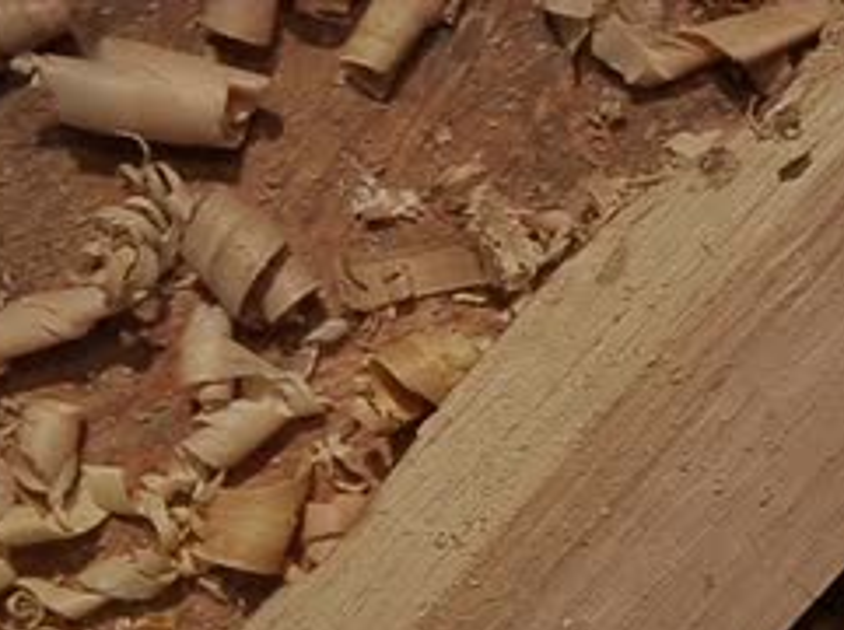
**I want to know how far the scattered wood debris at (148,92) is from the camera. (Unit: millimeters) Answer in a sentence.**
That's 454 mm.

**How far is point (187,89) from me, looking through this camera in millimeters? Tell me briefly.**
Maybe 454 mm.

**Find the distance between point (425,36) and the camera. (Unit: millimeters) Tell me briefly.**
Around 462 mm.

**distance camera point (379,295)
(Unit: millimeters) Tell me briefly.**
459 mm from the camera.

**Where along the depth axis is point (61,183), counting from the camera in millimeters? Tell me briefly.**
464 mm from the camera.

